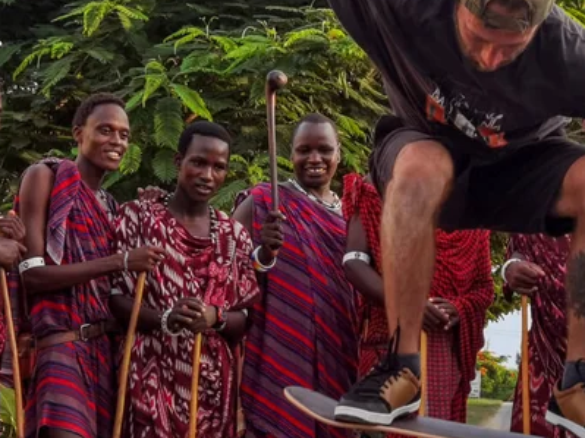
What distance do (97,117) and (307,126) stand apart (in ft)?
3.51

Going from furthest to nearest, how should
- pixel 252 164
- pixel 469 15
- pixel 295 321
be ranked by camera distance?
pixel 252 164 → pixel 295 321 → pixel 469 15

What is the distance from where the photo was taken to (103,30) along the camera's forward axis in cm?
1046

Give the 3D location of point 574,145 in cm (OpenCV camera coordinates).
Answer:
(92, -24, 443)

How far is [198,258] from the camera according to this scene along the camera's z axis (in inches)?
232

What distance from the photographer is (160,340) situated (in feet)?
18.9

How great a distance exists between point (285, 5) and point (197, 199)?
524cm

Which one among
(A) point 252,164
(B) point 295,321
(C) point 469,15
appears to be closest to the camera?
(C) point 469,15

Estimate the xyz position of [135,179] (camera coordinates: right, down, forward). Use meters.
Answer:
(-1.15, -0.29, 10.12)

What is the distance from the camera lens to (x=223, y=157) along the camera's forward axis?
5903 millimetres

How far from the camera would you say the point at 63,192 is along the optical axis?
18.6 feet

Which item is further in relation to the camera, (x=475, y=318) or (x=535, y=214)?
(x=475, y=318)

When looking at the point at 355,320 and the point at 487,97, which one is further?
the point at 355,320

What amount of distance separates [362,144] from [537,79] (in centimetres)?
637

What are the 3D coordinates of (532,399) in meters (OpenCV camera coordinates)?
(1.09, 0.82, 6.09)

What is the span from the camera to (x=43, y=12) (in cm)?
1187

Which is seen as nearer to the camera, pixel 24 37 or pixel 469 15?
pixel 469 15

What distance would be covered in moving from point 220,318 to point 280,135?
448cm

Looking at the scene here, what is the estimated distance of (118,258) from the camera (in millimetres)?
5532

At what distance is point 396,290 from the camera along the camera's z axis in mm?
4329

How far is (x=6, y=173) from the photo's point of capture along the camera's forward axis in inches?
442

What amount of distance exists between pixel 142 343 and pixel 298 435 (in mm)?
844

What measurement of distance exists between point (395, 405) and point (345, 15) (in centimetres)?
125
